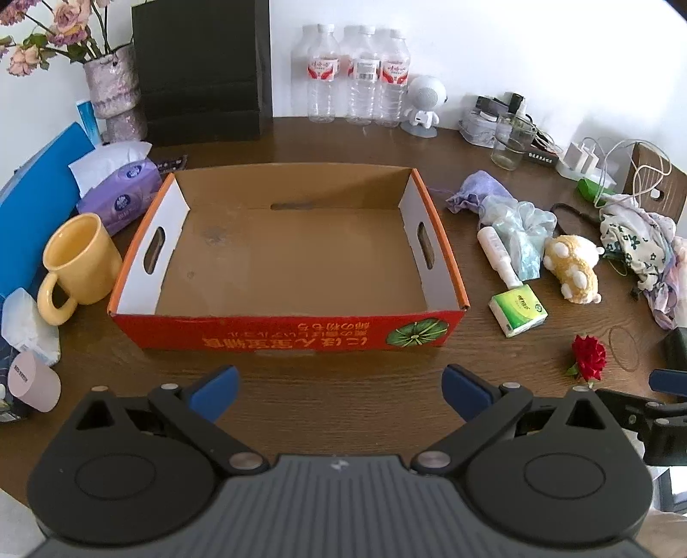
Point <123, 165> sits 14.7 inches from the camera.
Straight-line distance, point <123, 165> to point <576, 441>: 21.3 inches.
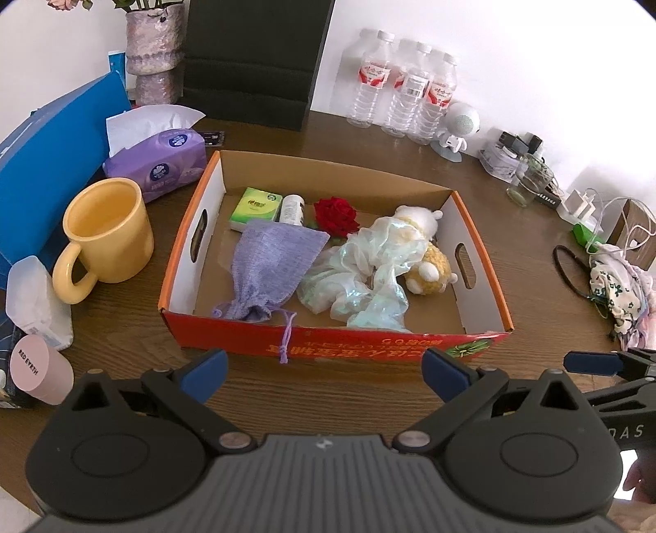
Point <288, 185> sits 15.3 inches from the camera.
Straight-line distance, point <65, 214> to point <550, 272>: 29.3 inches.
